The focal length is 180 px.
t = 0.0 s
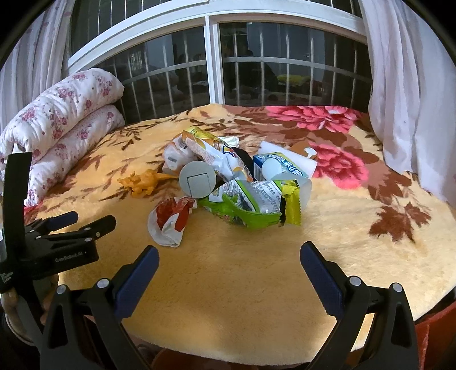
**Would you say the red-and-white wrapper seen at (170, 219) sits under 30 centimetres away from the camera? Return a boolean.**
True

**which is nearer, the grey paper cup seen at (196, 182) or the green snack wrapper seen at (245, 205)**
The green snack wrapper

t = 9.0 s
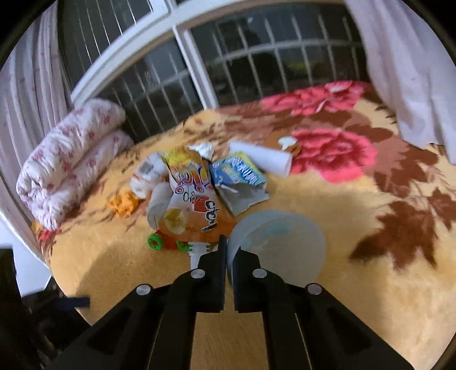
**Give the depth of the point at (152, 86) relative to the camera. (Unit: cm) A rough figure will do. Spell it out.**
Sixty-eight centimetres

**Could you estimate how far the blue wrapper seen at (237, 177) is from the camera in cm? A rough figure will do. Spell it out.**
Twenty centimetres

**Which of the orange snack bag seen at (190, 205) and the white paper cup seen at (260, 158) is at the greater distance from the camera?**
The white paper cup

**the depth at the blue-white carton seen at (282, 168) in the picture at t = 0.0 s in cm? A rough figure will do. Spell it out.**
Twenty-five centimetres

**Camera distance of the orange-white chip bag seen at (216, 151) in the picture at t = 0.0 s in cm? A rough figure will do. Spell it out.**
Twenty-four centimetres

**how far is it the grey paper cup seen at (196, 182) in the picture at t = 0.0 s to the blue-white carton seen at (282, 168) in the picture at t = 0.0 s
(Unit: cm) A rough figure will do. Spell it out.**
Thirteen centimetres

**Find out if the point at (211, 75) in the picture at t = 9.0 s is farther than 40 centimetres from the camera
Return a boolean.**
True

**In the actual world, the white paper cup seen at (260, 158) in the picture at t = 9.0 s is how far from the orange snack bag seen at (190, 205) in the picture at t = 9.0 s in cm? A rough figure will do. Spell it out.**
Fourteen centimetres

